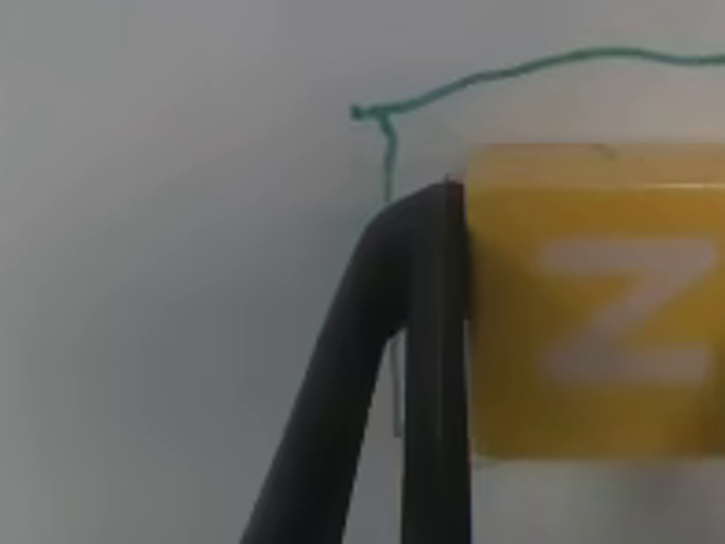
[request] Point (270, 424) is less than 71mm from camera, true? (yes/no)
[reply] No.
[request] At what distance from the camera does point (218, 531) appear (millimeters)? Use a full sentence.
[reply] From where the picture was taken, point (218, 531) is about 148mm away.
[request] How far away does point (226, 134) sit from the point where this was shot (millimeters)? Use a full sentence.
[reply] Point (226, 134) has a depth from the camera of 129mm.
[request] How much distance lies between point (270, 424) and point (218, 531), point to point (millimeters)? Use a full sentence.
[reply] As the crow flies, point (270, 424) to point (218, 531) is 16mm.
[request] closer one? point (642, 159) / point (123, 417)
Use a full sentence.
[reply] Looking at point (642, 159) and point (123, 417), what sits nearer the lens is point (642, 159).
